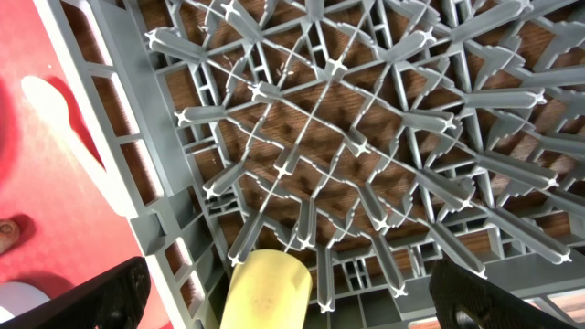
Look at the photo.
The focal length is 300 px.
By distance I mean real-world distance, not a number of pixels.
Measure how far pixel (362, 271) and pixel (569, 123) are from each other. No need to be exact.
23 cm
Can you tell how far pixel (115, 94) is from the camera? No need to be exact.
22 cm
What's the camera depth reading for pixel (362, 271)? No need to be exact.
29 cm
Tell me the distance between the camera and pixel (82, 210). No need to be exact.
31 cm
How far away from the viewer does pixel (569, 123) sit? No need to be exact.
26 cm
